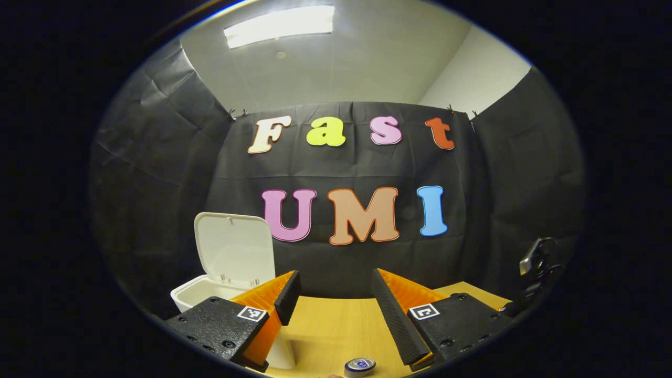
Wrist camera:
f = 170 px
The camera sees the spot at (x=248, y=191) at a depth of 88.6 cm.
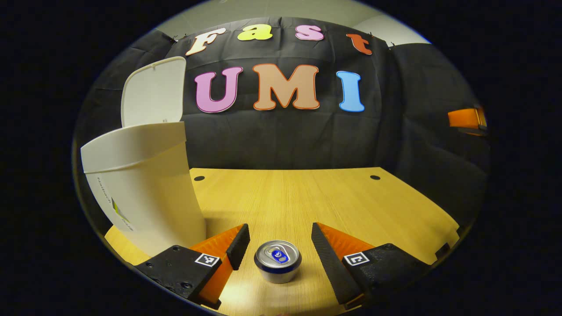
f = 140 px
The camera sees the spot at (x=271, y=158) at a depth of 79.3 cm.
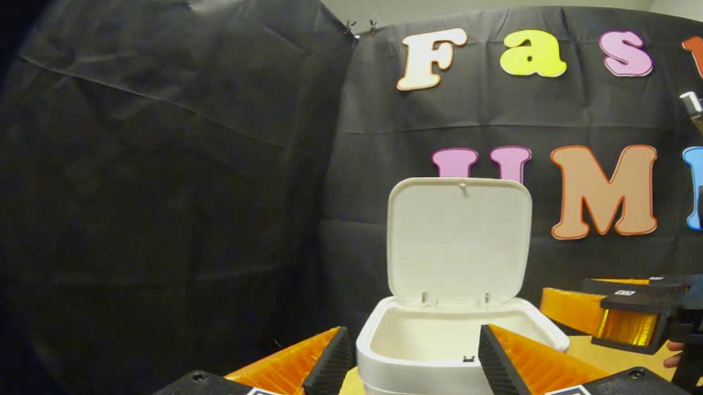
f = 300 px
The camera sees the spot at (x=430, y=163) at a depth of 94.1 cm.
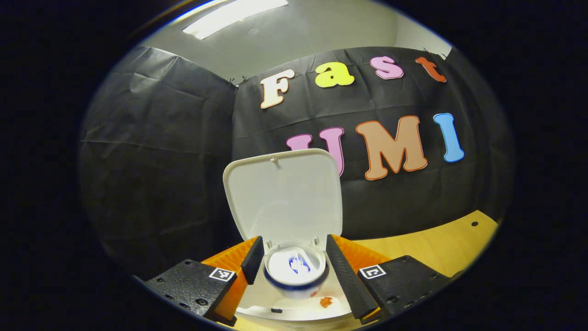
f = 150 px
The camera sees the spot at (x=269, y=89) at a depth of 86.3 cm.
